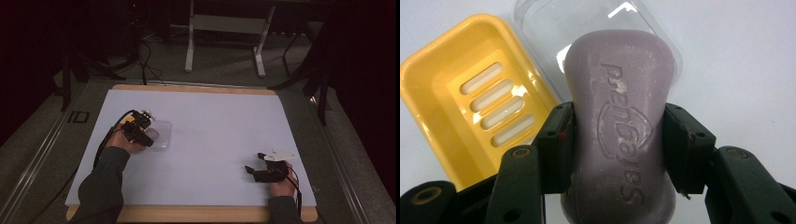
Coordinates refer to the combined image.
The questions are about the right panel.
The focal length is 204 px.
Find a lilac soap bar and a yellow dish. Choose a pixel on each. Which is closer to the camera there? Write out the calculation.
Lilac soap bar: at (619, 126), depth ≈ 7.6 cm
Yellow dish: at (451, 88), depth ≈ 16.9 cm
Comparison: 7.6 < 16.9
Closer: lilac soap bar
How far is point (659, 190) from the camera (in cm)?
7.5
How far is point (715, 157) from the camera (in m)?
0.068
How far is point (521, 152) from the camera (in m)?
0.069
